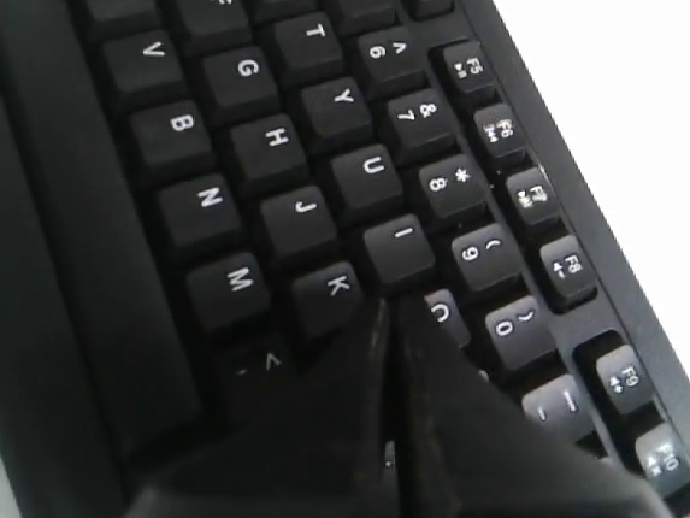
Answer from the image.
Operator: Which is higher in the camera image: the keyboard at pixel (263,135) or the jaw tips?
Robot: the keyboard at pixel (263,135)
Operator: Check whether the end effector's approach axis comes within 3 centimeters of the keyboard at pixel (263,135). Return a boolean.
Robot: false
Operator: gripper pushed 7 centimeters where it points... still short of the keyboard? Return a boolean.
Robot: false
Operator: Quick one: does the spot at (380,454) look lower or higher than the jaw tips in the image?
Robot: lower
